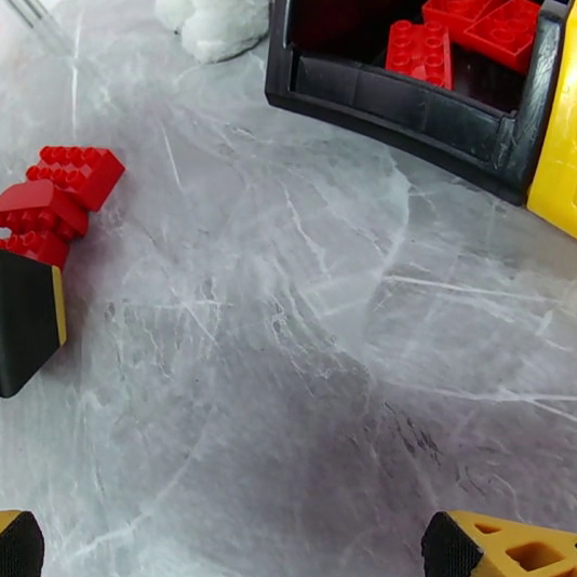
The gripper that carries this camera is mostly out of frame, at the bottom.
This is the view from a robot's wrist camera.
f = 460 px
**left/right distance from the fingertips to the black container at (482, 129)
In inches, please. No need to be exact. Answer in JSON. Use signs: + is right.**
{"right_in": 3}

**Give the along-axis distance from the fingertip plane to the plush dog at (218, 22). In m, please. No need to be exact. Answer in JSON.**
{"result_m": 0.23}

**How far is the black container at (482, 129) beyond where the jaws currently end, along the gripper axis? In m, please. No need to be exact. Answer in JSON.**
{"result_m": 0.08}

